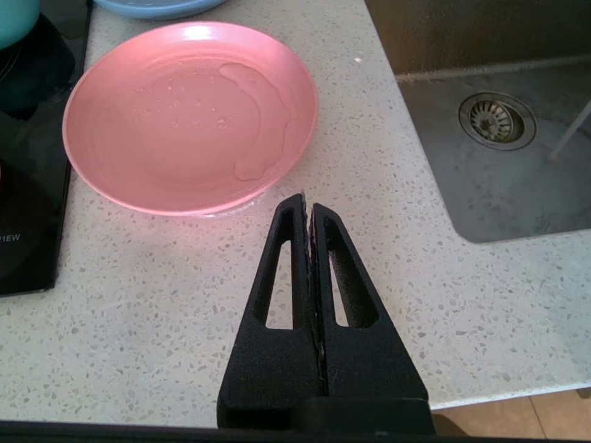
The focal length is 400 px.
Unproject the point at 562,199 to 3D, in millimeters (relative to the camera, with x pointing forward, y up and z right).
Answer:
(579, 31, 367)

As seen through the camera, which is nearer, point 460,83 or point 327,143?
point 327,143

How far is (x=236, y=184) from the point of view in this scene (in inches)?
12.06

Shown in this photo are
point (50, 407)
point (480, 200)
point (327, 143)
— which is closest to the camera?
point (50, 407)

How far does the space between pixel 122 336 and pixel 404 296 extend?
0.197 meters

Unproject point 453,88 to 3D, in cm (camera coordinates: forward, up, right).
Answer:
(67.2, 21.5, 25.4)

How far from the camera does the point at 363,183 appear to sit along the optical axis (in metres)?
0.325

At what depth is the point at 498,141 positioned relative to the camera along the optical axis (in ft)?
2.042

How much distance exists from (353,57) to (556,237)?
8.95 inches

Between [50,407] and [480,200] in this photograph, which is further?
[480,200]

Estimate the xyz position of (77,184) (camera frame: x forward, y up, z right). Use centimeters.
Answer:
(32.3, 3.1, -18.1)

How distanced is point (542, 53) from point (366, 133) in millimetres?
546

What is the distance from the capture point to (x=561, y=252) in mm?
306

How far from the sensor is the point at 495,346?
0.892ft

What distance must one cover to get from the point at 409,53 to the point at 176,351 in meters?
0.589

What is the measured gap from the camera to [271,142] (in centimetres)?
32.8

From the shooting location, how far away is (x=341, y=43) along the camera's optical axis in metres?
0.390

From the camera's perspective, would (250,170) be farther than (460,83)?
No

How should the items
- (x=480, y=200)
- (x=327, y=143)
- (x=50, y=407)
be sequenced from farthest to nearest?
(x=480, y=200), (x=327, y=143), (x=50, y=407)

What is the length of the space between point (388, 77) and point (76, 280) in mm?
313

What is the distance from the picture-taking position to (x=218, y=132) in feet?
1.109

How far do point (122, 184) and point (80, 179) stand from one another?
6.6 cm

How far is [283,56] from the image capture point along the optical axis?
0.343 m
